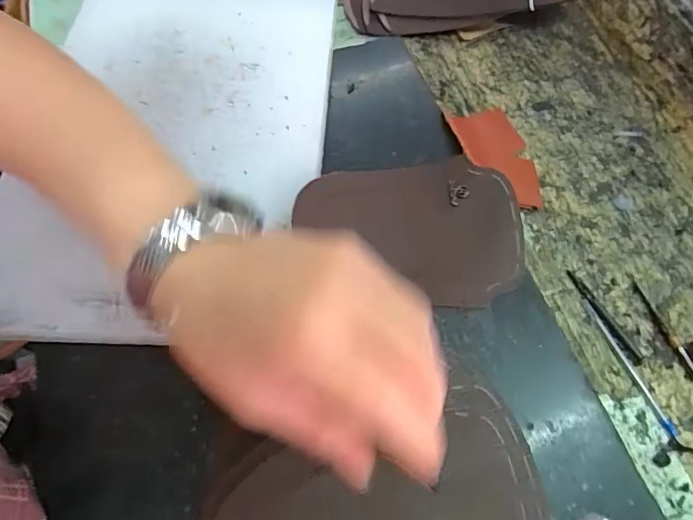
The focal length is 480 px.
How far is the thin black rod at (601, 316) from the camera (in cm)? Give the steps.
Endpoints: (566, 270), (640, 364)
True size ≈ 8.6 cm
Apparent size = √((640 − 566)² + (364 − 270)²) = 120 px
Depth = focal length × true size ÷ apparent size = 480 × 8.6 ÷ 120 = 34.4 cm
